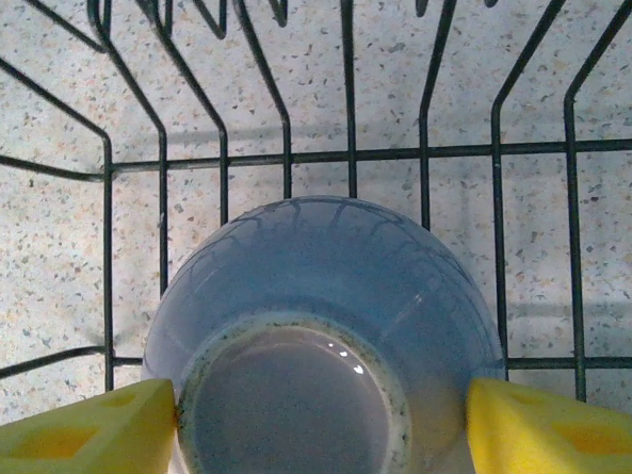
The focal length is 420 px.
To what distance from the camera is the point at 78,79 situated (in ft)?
0.667

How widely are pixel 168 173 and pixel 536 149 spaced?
0.512ft

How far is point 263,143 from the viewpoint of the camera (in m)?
0.188

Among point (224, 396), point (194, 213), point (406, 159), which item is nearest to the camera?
point (224, 396)

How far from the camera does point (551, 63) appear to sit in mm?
173

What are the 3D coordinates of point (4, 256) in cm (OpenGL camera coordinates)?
(-15.4, -0.9, -20.3)

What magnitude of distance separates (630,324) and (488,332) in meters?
0.102

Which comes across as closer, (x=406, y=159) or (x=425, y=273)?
(x=425, y=273)

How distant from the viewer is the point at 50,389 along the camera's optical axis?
0.196m

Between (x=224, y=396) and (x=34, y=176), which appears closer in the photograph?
(x=224, y=396)

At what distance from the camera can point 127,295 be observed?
0.193 meters

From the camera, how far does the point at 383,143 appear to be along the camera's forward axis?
0.593ft

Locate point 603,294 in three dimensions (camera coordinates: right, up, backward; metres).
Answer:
(0.115, -0.023, -0.165)

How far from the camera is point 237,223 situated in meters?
0.108

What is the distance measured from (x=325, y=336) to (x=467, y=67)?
148 mm

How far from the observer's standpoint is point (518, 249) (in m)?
0.170

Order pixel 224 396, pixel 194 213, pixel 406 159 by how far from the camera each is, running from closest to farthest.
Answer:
pixel 224 396
pixel 406 159
pixel 194 213

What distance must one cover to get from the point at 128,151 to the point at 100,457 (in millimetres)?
163

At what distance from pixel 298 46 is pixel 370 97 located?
0.133 ft

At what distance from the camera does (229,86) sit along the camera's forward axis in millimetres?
192

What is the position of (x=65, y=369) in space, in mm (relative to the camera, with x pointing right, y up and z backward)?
(-119, -63, -195)

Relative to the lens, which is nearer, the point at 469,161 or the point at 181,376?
the point at 181,376

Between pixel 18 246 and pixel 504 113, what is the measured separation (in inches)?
9.20
